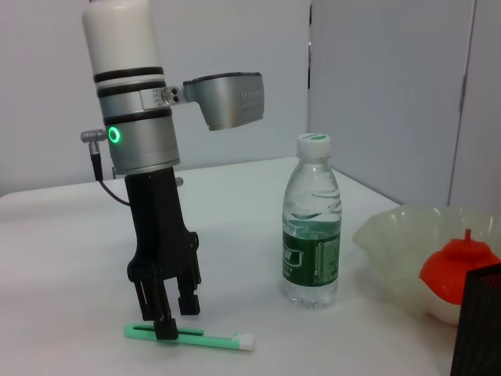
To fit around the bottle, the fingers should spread 5.8 cm.
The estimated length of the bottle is 18.0 cm.
